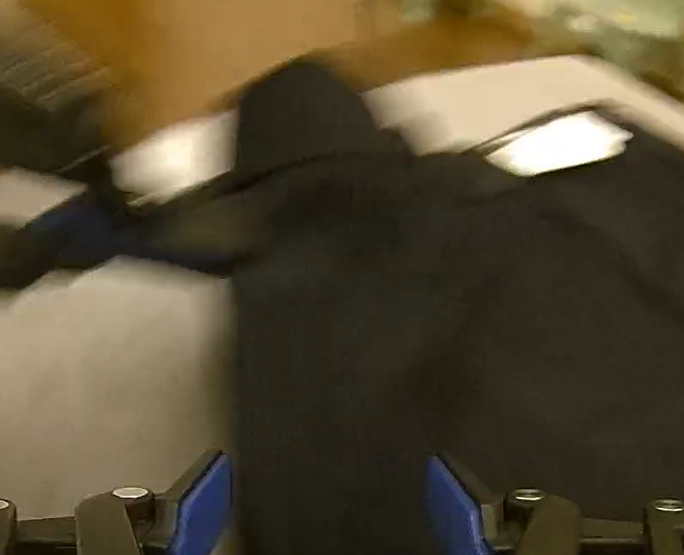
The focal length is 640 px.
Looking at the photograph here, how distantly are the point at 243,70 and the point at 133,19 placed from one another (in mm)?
606

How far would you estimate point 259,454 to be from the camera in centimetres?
17.8

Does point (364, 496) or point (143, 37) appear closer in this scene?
point (364, 496)

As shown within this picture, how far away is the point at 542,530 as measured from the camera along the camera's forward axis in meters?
0.08

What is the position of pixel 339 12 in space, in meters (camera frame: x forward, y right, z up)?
(2.045, -0.004, 0.895)

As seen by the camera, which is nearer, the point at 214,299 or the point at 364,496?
the point at 364,496

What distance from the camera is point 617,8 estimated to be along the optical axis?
151.7 cm

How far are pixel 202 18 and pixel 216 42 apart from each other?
9.57 inches

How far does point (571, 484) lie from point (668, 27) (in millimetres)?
1649

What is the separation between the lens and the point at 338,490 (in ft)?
0.55

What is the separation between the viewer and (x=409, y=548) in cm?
15.7

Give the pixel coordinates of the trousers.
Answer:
(575, 338)

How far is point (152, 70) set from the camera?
5.307 ft

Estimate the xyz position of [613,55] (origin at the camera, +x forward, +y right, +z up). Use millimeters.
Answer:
(1436, 669, 561)

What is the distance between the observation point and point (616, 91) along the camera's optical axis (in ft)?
1.56

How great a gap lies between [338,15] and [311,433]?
2.06m

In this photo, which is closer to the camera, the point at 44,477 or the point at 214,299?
the point at 44,477

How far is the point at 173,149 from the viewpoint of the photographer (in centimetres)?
34.5

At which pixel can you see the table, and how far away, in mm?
(16, 399), 203 mm
